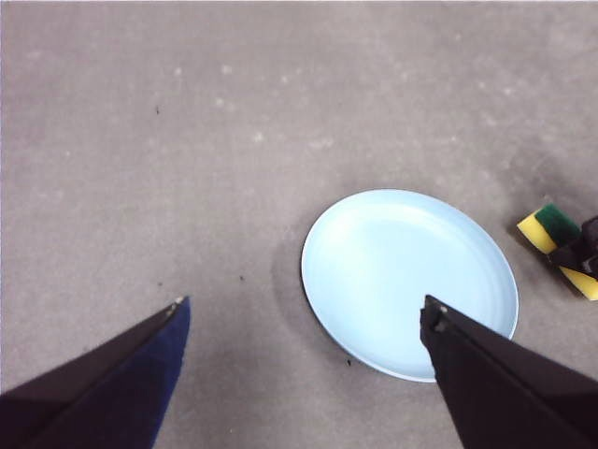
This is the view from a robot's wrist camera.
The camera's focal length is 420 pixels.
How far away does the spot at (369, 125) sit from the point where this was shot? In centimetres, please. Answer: 55.3 cm
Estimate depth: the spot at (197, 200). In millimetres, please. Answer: 446 mm
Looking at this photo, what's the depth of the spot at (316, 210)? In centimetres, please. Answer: 45.6 cm
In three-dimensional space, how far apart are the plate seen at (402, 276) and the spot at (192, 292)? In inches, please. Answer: 7.8 in
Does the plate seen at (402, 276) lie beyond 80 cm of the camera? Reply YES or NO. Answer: NO
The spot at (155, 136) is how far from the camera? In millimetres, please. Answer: 497 mm
